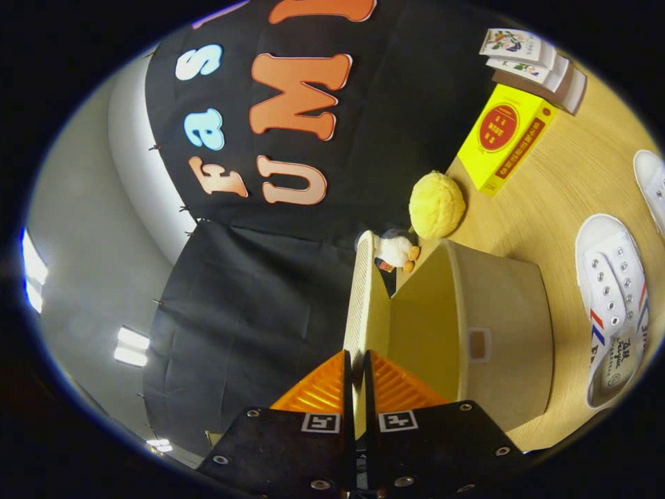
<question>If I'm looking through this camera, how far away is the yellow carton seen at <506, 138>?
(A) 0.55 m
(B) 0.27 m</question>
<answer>(B) 0.27 m</answer>
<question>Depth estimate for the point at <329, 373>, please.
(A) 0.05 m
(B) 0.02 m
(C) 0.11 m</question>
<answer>(C) 0.11 m</answer>
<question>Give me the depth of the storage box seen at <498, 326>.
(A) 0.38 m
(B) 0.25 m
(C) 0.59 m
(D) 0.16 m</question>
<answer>(D) 0.16 m</answer>
